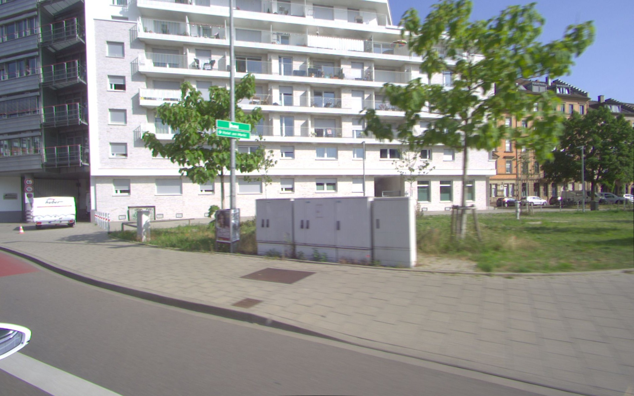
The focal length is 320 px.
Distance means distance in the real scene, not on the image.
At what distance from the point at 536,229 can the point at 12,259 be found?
18.8 meters

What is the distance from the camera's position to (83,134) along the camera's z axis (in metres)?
28.7

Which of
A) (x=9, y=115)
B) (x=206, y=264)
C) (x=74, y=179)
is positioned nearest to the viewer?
(x=206, y=264)

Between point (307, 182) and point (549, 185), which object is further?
point (549, 185)

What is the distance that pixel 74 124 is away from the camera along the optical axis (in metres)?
28.9

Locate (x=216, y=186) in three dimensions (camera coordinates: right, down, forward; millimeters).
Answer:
(-9358, -1532, 30177)

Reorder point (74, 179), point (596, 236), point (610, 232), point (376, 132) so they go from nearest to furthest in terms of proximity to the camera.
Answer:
point (376, 132)
point (596, 236)
point (610, 232)
point (74, 179)

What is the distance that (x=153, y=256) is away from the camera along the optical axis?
8743 millimetres

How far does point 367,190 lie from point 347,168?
10.7ft

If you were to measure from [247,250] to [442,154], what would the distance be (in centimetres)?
3076

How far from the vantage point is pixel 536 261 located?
6.68m

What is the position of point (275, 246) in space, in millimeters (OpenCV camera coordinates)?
(-1049, 1026, 8179)

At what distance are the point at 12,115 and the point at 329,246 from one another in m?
41.4

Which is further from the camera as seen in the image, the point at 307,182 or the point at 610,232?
the point at 307,182

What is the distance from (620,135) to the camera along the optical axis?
121 feet

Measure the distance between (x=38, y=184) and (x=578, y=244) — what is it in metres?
43.6

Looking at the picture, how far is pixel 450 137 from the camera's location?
23.2ft

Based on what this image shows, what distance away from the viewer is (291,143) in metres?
31.2

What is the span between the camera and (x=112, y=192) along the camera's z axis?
28.3 meters

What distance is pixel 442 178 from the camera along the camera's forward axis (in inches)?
1398

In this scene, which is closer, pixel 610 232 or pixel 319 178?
pixel 610 232

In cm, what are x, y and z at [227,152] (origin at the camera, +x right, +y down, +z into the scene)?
(-328, -180, 1182)

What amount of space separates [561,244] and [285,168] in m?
24.4
